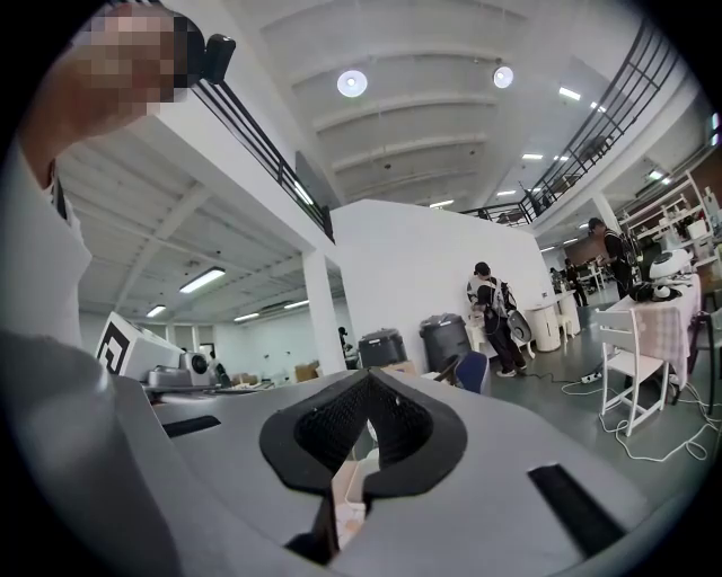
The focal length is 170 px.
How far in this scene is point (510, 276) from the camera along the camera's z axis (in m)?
2.415

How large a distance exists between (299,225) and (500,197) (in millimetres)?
9189

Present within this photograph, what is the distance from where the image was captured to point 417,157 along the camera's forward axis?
4.668m

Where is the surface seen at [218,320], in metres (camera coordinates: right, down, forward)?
(-4.992, 1.157, 4.694)

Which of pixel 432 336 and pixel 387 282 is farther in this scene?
pixel 387 282

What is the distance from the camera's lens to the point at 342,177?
16.234 ft

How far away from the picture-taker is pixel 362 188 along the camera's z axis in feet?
18.473

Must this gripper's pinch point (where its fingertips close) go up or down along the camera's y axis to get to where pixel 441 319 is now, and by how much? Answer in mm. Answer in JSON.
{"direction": "down", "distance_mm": 318}

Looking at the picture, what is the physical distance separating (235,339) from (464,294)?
22.709 ft

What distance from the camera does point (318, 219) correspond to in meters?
3.002

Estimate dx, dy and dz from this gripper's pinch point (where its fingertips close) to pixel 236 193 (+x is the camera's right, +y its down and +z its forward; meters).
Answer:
(-0.910, -0.720, 0.849)

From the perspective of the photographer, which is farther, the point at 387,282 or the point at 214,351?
the point at 214,351

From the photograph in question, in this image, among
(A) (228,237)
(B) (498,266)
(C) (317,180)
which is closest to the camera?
(A) (228,237)

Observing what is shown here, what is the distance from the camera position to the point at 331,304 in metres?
2.086

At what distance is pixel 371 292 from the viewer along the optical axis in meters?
2.716

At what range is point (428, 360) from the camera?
1877mm

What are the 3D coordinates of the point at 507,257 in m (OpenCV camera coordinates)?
(2.503, -0.516, 2.480)

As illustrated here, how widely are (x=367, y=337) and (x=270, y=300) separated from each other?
12.084ft

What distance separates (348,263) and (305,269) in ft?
3.138

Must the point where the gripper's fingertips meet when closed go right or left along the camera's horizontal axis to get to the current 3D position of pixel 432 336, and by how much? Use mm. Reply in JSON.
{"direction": "right", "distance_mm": 780}

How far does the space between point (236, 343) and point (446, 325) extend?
21.531 ft

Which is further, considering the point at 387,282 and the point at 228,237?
the point at 387,282

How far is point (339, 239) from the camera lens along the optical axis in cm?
299.6

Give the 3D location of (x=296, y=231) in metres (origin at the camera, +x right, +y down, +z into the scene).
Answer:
(-0.697, -0.558, 1.611)

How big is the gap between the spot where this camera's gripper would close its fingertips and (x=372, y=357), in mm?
1904

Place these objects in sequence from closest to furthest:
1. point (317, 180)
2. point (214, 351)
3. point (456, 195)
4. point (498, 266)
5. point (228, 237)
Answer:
point (228, 237)
point (498, 266)
point (317, 180)
point (214, 351)
point (456, 195)

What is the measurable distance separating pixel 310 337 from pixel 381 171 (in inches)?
229.98
